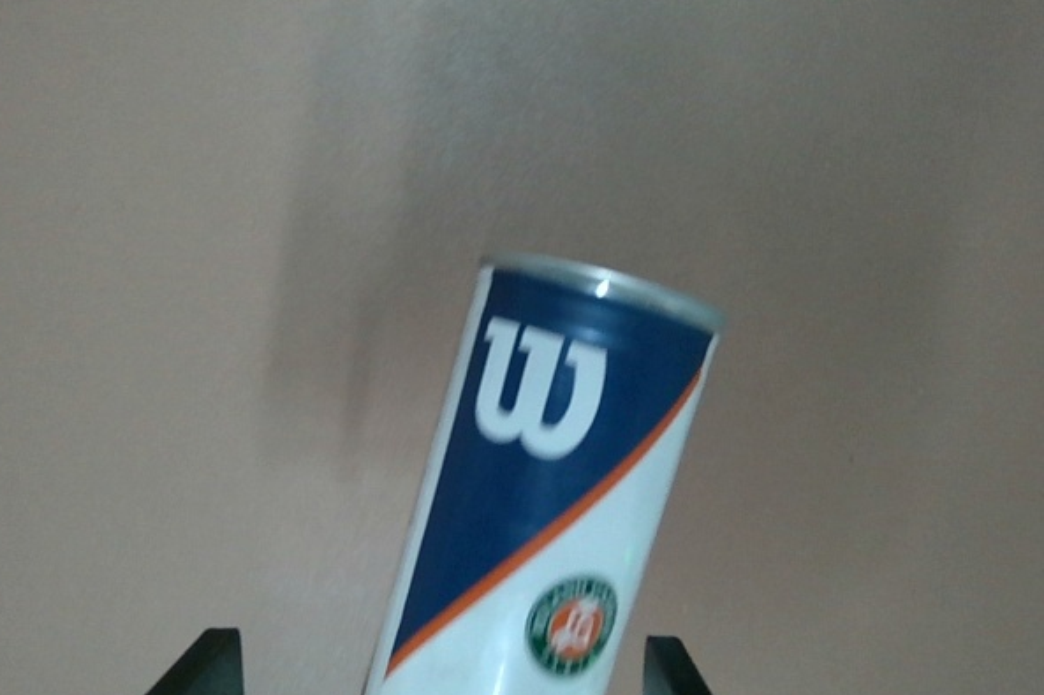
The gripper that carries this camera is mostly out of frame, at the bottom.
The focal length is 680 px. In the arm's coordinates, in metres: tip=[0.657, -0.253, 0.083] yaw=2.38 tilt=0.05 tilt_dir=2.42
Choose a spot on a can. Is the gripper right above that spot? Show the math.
Can: at (551, 516)
Going straight down, the gripper lands at: (444, 636)
Offset right in the picture ≈ 0.029 m
Offset up in the picture ≈ 0.035 m
Picture right, in the arm's axes = (cos(yaw), sin(yaw)) = (cos(2.38), sin(2.38)) = (-0.724, 0.690)
Picture up, in the arm's axes = (-sin(yaw), cos(yaw)) = (-0.690, -0.724)
Move = offset right × picture right + offset up × picture up = 0.029 × (-0.724, 0.690) + 0.035 × (-0.690, -0.724) = (-0.045, -0.005) m
Goal = tip + move = (0.657, -0.253) + (-0.045, -0.005) = (0.612, -0.258) m
Length of the move = √((-0.045)² + (-0.005)²) = 0.045 m
Lined up (within 0.02 m)? 0.045 ≥ 0.02, so no
